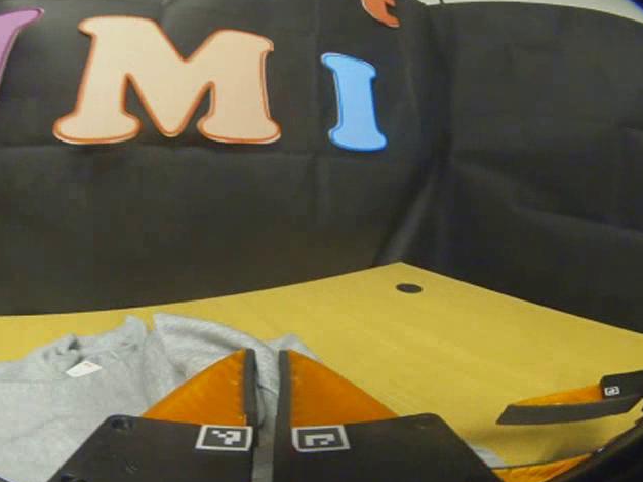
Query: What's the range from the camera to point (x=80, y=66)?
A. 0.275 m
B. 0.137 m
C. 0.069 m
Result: A. 0.275 m
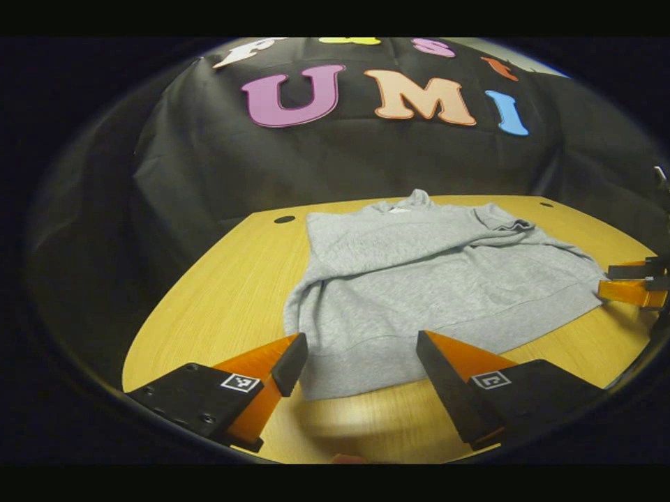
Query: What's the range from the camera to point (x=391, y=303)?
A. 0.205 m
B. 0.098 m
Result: A. 0.205 m
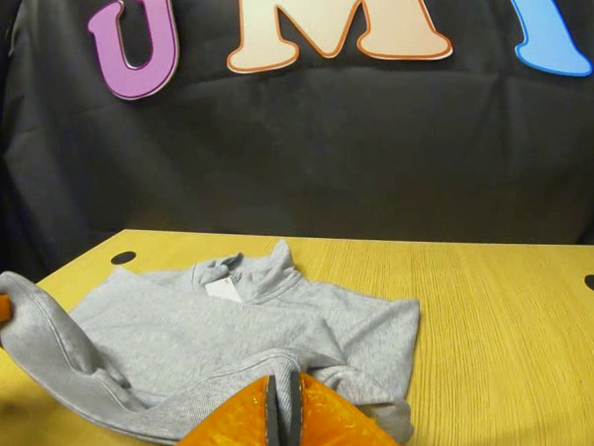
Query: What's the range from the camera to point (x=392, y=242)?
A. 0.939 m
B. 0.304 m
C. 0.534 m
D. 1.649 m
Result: C. 0.534 m
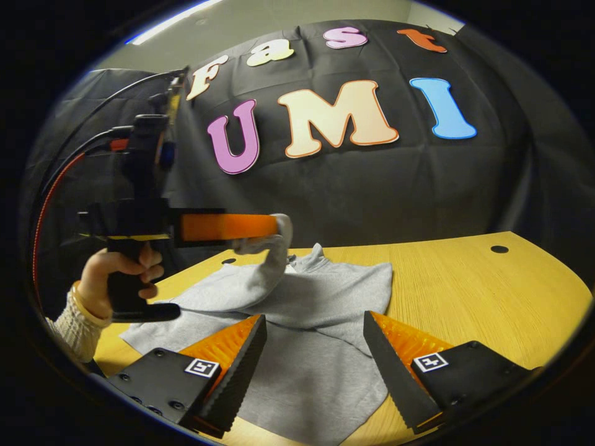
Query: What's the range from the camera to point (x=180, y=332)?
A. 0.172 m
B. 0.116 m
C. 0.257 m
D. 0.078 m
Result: C. 0.257 m
